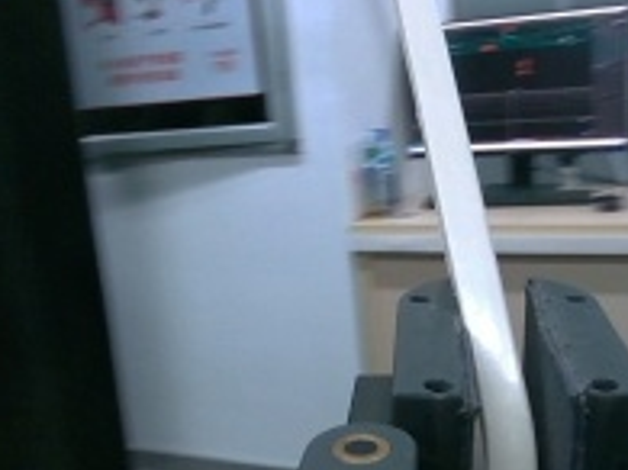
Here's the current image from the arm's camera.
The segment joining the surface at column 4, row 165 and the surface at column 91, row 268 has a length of 1ft.
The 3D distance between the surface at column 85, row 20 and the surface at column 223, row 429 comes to 3ft.
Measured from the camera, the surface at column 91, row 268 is 5ft away.
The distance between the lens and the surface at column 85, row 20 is 6ft.
